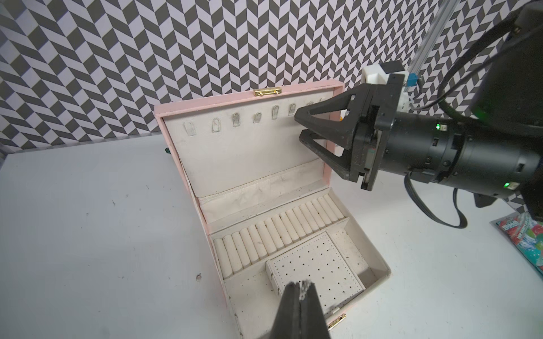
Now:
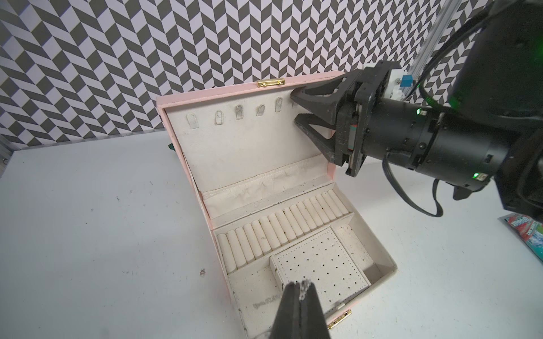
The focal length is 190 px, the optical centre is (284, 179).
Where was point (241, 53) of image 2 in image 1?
[238, 59]
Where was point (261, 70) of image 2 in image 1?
[258, 75]
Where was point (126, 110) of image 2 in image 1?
[123, 113]
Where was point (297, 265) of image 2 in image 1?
[292, 270]
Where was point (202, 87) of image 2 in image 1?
[199, 92]
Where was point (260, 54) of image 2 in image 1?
[257, 59]
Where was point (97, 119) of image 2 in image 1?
[93, 122]
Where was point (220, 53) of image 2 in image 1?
[217, 59]
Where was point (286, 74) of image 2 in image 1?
[283, 79]
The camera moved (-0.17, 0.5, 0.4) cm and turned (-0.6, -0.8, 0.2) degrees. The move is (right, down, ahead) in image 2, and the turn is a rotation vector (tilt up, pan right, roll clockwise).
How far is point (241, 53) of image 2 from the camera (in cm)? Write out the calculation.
Same point in image 1: (238, 59)
Lens distortion: small, but non-square pixels can throw off triangulation
Depth ≈ 47.4 cm
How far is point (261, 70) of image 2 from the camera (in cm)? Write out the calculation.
Same point in image 1: (258, 75)
Lens distortion: small, but non-square pixels can throw off triangulation
Depth ≈ 52.3 cm
